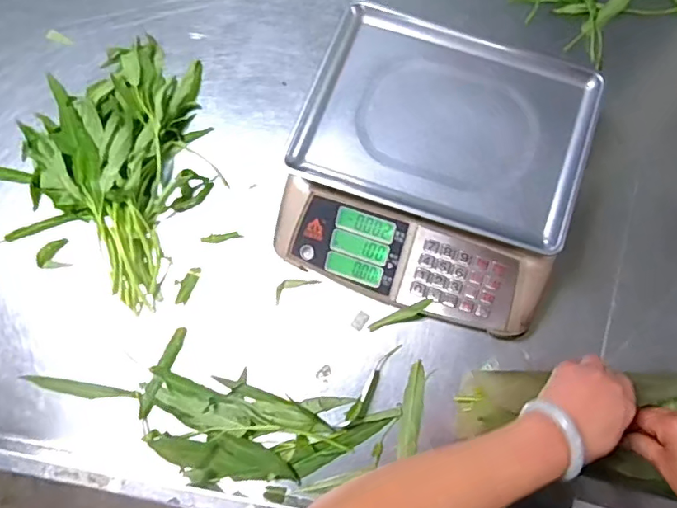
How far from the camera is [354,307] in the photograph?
67.9cm

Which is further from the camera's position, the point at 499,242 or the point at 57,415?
the point at 57,415

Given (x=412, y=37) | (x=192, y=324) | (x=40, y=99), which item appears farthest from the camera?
(x=40, y=99)

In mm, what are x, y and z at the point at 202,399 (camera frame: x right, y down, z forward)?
(-155, 174, 676)

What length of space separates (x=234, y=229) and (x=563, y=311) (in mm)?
448

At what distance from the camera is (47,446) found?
27.17 inches

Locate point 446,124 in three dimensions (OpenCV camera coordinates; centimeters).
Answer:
(13.6, -16.0, 61.2)

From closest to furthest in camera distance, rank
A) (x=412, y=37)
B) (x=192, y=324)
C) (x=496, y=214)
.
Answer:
(x=496, y=214) → (x=412, y=37) → (x=192, y=324)

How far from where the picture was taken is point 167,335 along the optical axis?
704mm

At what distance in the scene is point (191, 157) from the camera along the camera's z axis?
2.482ft

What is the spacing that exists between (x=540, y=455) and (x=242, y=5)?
2.406 feet

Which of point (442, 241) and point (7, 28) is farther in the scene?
point (7, 28)

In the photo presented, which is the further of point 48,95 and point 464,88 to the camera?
point 48,95

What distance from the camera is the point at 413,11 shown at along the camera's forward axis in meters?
0.744

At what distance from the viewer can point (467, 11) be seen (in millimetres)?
724

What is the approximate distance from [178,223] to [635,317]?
62.2 cm

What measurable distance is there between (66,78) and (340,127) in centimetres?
44.2

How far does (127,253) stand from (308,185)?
25.3 centimetres

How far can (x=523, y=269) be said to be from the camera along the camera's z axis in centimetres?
58.1

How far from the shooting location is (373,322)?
0.668m

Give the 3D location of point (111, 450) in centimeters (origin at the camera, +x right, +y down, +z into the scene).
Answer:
(-25.2, 22.6, 67.3)

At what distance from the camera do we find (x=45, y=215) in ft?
2.518

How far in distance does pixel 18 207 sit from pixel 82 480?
364 mm
